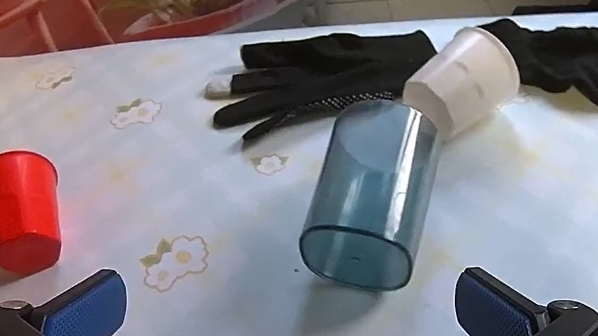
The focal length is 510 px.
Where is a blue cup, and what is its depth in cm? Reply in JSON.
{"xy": [372, 193], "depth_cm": 26.0}
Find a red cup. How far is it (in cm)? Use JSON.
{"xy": [14, 183], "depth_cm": 30.6}
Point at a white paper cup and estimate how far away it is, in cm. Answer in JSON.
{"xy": [470, 79], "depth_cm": 32.8}
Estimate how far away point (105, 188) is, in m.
0.369
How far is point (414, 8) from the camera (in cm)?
138.8
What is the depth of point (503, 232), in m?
0.298
